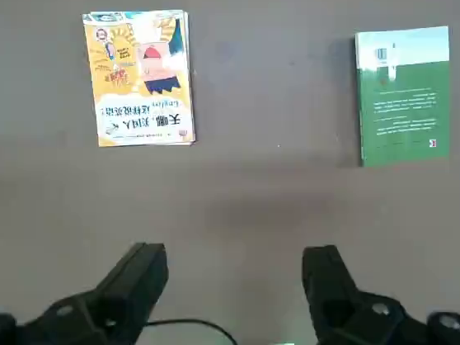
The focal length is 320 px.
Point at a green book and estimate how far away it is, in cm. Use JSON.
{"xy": [402, 96], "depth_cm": 58.1}
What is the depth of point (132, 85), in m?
0.571
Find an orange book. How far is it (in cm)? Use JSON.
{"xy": [140, 76], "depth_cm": 56.8}
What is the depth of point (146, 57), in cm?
56.3
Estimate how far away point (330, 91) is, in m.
0.600
